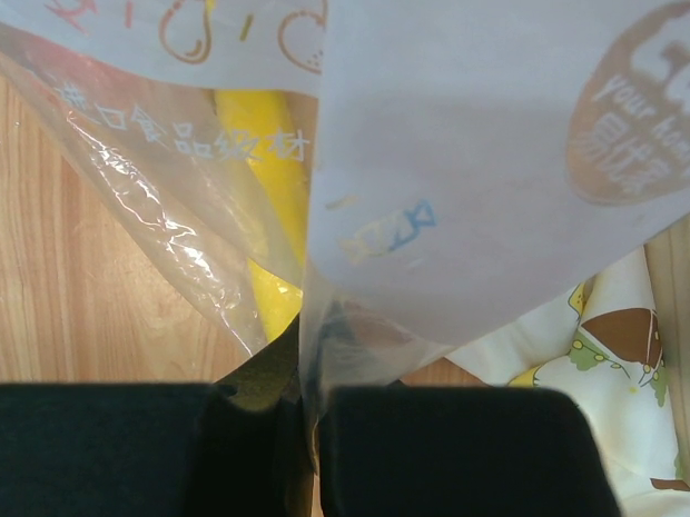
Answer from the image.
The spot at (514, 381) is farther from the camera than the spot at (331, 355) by 5.6 inches.
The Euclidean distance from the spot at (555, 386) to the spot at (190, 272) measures 7.5 inches.
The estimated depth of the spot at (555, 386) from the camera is 8.6 inches.
